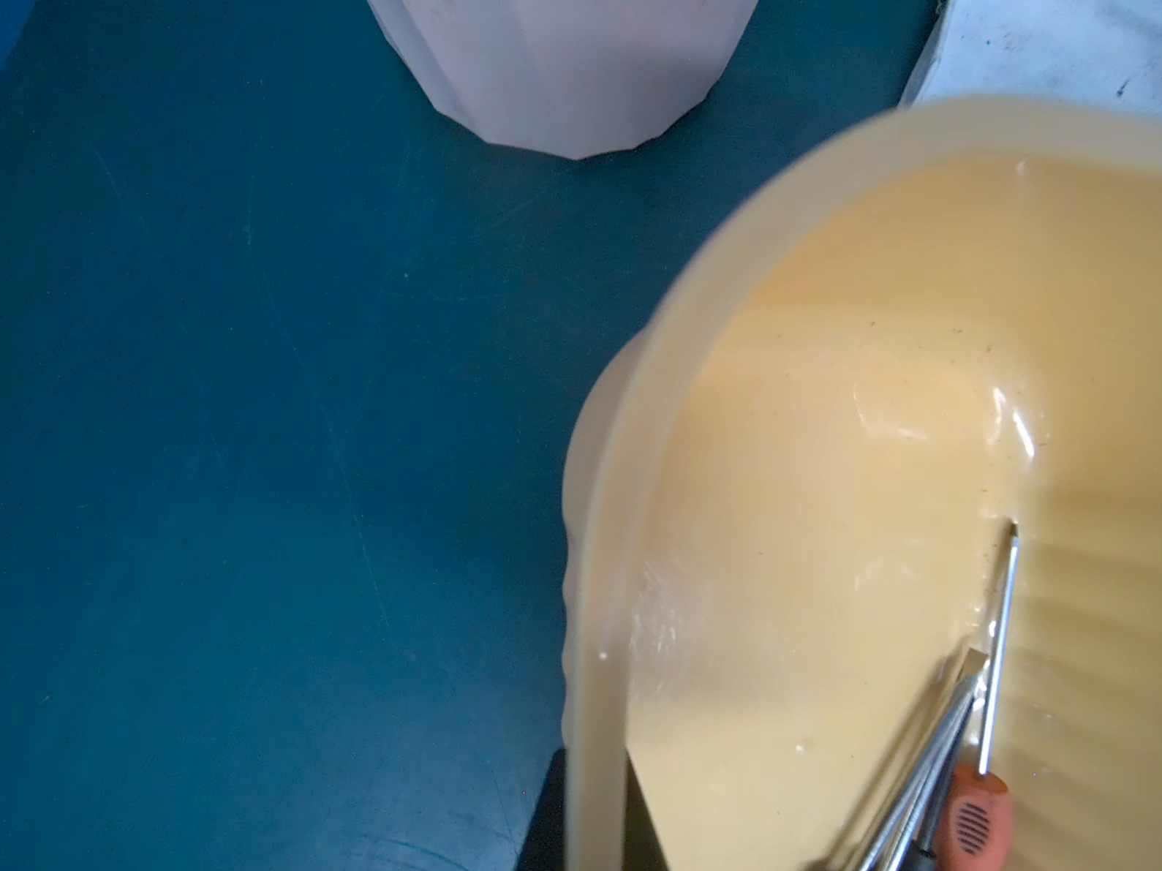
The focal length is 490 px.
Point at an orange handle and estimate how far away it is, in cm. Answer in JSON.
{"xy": [974, 830], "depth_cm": 14.3}
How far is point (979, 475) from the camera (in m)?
0.142
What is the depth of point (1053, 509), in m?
0.141
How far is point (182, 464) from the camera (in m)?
0.178
